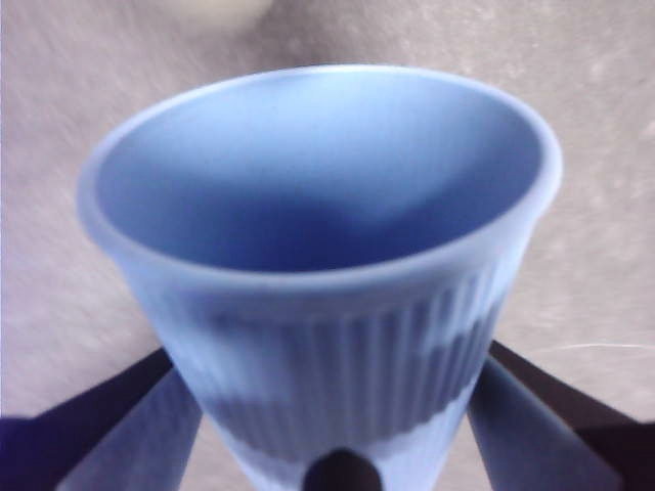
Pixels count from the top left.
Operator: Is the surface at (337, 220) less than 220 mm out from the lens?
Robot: Yes
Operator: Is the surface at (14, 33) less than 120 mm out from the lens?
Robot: No
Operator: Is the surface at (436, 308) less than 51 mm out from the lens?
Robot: No
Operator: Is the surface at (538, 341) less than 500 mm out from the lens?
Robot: Yes
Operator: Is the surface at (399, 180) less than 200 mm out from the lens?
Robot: Yes
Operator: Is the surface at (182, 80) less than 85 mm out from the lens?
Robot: No
